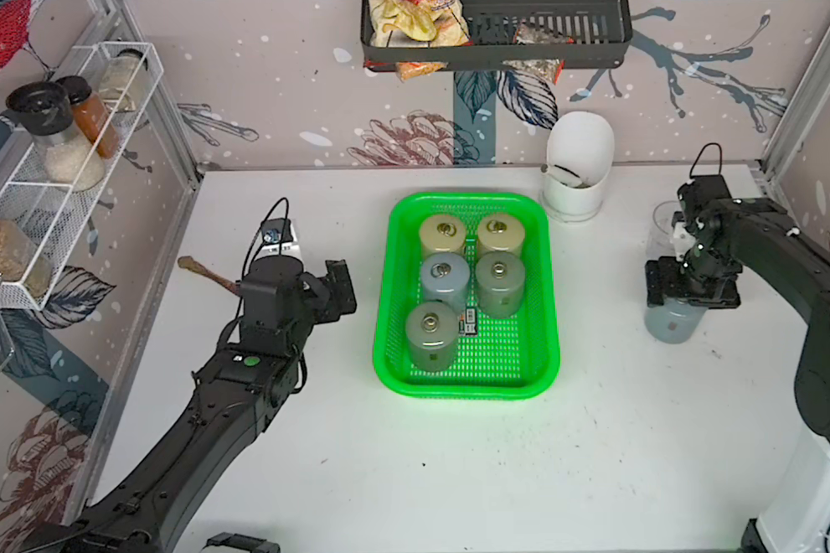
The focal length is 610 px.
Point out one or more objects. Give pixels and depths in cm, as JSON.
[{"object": "blue-grey tea canister", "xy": [444, 276], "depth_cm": 95.0}, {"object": "snack packet in black shelf", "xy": [549, 69], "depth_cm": 91.1}, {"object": "iridescent butter knife", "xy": [183, 261], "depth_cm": 109.4}, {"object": "black lid spice grinder", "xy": [65, 157], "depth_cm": 74.7}, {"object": "white pale spice bottle", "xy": [121, 80], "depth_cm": 86.1}, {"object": "white wire spice rack", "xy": [75, 126], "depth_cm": 73.8}]
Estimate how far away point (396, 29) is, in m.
0.873
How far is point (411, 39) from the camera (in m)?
0.872
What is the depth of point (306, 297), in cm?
75.3
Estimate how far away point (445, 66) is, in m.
0.912
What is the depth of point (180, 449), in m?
0.499
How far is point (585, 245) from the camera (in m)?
1.112
